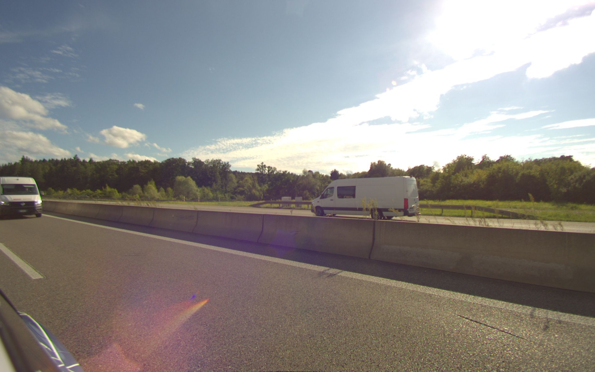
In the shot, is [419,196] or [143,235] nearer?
[143,235]

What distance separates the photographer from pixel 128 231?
1169cm

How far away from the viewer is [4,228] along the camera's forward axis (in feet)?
44.6

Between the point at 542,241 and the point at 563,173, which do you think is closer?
the point at 542,241

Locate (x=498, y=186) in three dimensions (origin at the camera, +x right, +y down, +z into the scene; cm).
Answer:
(2820, 23, 4238)

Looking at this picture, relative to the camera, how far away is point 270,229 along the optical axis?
8713 millimetres

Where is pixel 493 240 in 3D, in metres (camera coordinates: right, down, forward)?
(3.39, 0.91, 5.24)

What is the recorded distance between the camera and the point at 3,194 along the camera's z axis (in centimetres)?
1948

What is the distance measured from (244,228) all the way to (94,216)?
529 inches

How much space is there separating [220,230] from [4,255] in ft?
17.5

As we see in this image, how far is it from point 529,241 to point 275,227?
563 cm

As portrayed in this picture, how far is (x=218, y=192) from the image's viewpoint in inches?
2859

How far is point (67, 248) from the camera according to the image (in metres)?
8.20

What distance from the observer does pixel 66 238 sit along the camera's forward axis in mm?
10205

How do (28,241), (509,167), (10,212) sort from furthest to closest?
(509,167) > (10,212) > (28,241)

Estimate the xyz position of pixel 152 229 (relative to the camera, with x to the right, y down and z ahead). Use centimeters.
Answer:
(-563, 172, 1241)

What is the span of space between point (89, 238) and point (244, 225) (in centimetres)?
517

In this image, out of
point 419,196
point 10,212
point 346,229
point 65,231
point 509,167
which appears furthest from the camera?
point 509,167

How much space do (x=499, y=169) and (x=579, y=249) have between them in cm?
4618

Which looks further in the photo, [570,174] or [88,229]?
[570,174]

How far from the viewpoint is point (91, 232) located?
11856 millimetres

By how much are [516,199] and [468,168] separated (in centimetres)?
2518

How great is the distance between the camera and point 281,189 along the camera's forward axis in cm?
7889
